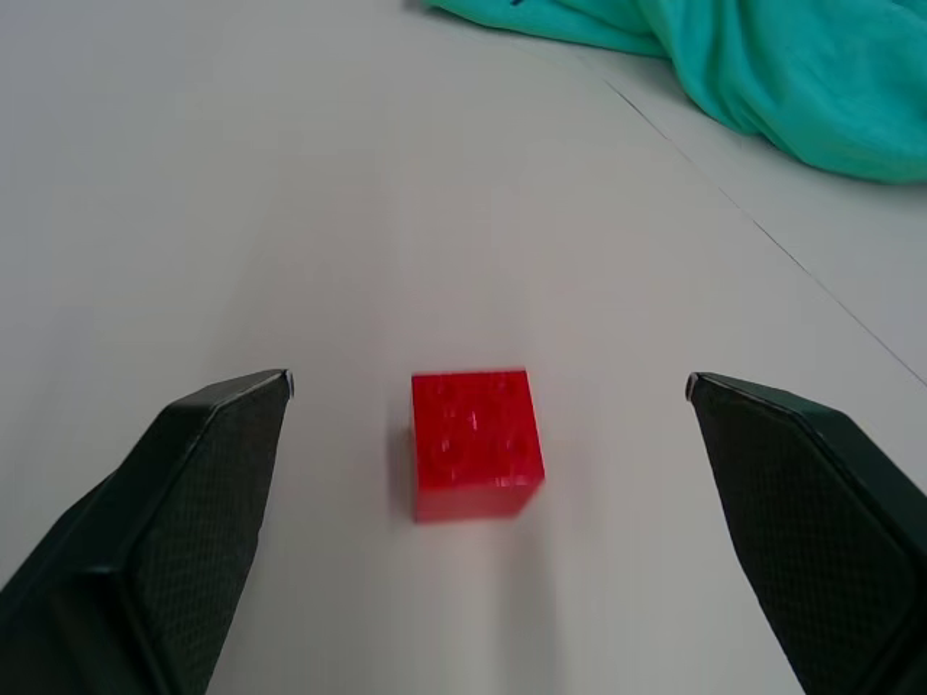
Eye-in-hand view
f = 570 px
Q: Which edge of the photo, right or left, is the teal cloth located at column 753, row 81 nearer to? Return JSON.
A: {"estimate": "right"}
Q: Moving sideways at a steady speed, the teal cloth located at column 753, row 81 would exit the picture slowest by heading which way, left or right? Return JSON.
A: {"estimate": "left"}
